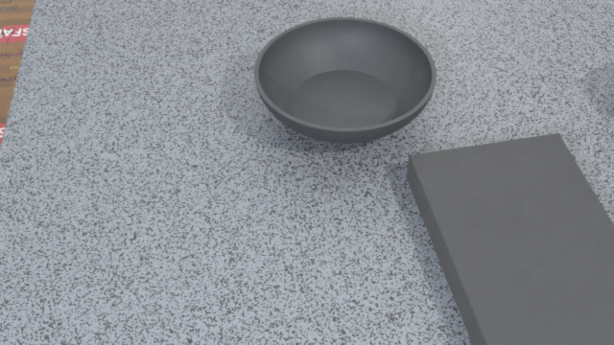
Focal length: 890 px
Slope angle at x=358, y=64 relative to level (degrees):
37 degrees
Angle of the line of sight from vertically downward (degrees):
45 degrees
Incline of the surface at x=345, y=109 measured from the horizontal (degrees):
0 degrees
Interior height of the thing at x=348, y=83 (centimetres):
4.0 cm
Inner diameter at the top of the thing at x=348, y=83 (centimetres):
16.0 cm
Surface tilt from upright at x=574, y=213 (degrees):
90 degrees
